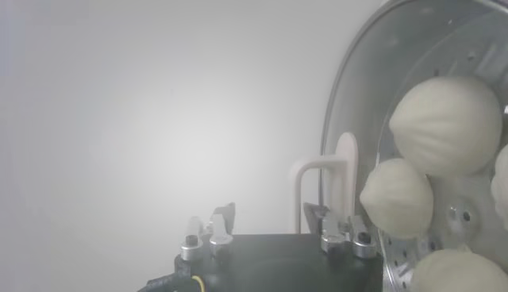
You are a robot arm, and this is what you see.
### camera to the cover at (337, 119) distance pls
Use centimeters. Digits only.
29.9

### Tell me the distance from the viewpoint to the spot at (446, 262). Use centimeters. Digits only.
18.1

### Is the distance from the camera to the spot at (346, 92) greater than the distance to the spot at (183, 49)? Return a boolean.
False

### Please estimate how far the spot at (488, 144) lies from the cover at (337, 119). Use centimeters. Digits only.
14.6

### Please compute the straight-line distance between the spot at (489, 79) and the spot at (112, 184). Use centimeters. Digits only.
54.7

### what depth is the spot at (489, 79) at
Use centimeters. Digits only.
18.3

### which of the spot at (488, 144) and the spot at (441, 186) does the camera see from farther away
spot at (441, 186)

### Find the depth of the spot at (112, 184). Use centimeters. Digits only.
49.0

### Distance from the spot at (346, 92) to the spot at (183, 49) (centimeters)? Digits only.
33.4

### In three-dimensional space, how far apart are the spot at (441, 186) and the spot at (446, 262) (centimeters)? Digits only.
6.9

